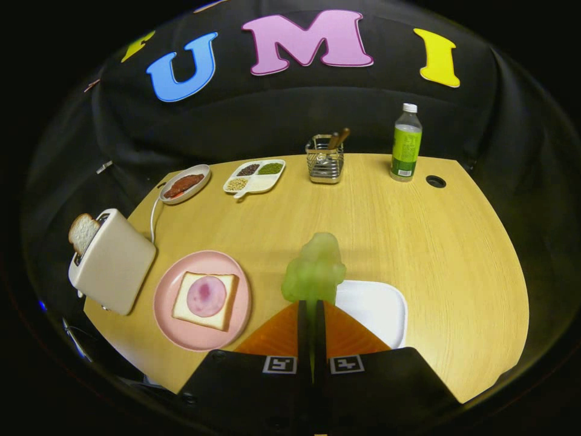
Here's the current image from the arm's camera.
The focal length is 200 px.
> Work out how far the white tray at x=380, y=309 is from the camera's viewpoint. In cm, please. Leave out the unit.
21.4
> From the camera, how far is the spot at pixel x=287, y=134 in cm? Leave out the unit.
61.0
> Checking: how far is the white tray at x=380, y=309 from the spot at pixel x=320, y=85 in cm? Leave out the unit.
64.3
